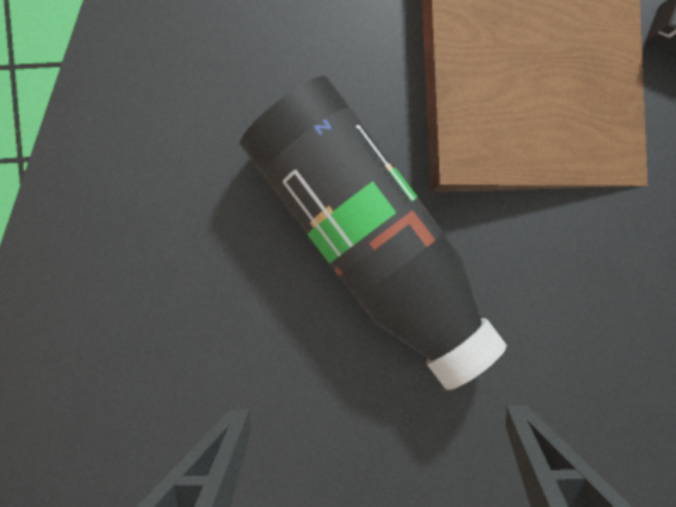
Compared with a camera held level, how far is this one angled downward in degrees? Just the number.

85

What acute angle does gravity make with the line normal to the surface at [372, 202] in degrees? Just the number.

8

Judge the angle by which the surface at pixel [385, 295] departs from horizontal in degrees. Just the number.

39

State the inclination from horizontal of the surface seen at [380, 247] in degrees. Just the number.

12

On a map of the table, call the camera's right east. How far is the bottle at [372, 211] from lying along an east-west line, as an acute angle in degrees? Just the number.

53

